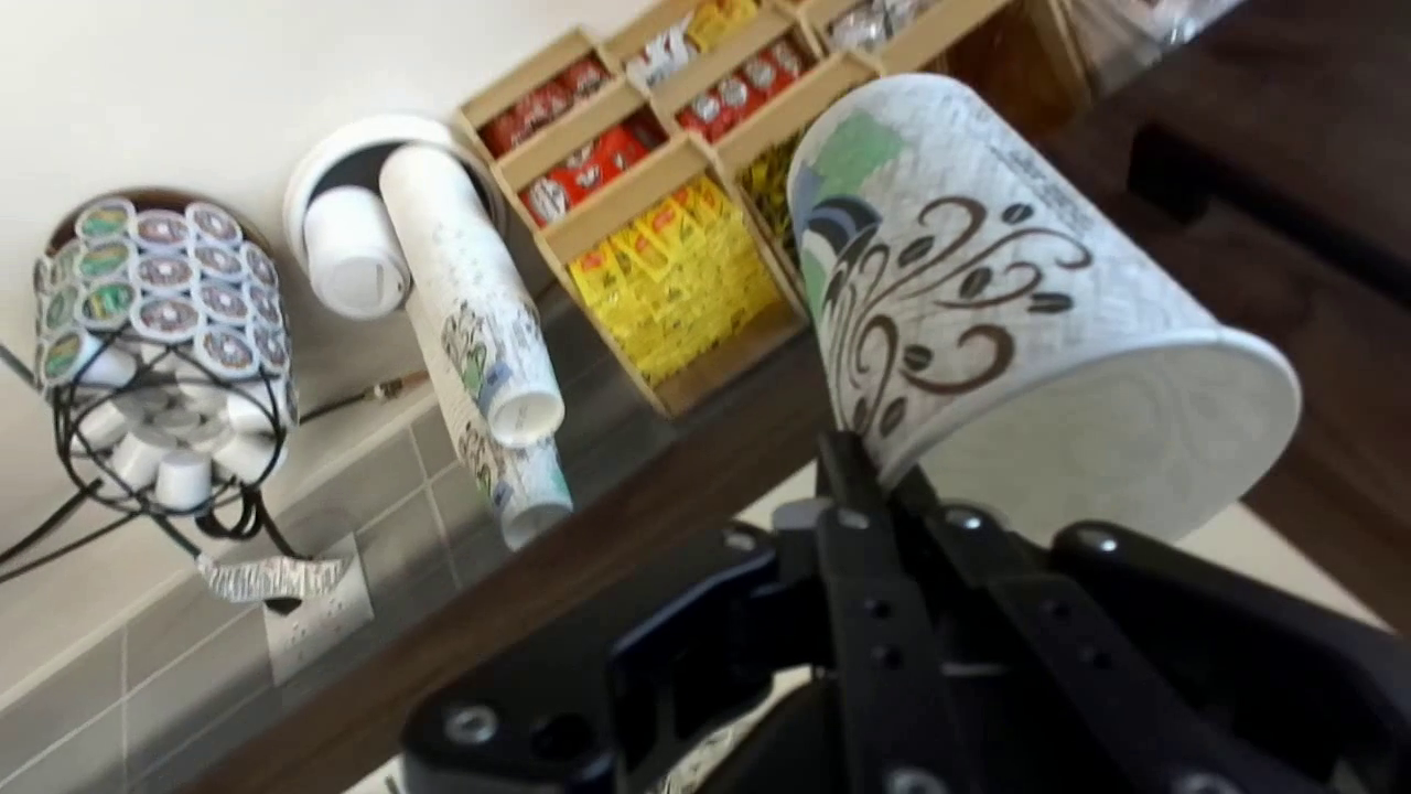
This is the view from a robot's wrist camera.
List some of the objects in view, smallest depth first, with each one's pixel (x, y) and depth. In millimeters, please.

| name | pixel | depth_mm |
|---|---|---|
| coffee pod | [68, 356] | 627 |
| coffee pod | [104, 306] | 647 |
| coffee pod | [227, 353] | 653 |
| stacked paper cups | [471, 311] | 666 |
| coffee pod | [154, 274] | 677 |
| coffee pod | [249, 408] | 684 |
| coffee pod | [221, 302] | 690 |
| coffee pod | [183, 476] | 703 |
| coffee pod | [136, 460] | 705 |
| coffee pod | [250, 458] | 713 |
| coffee pod | [153, 229] | 719 |
| coffee pod | [178, 422] | 719 |
| coffee pod | [109, 216] | 724 |
| coffee pod | [217, 263] | 728 |
| coffee pod | [265, 301] | 750 |
| coffee pod | [211, 223] | 764 |
| coffee pod | [258, 264] | 784 |
| white power outlet | [294, 640] | 848 |

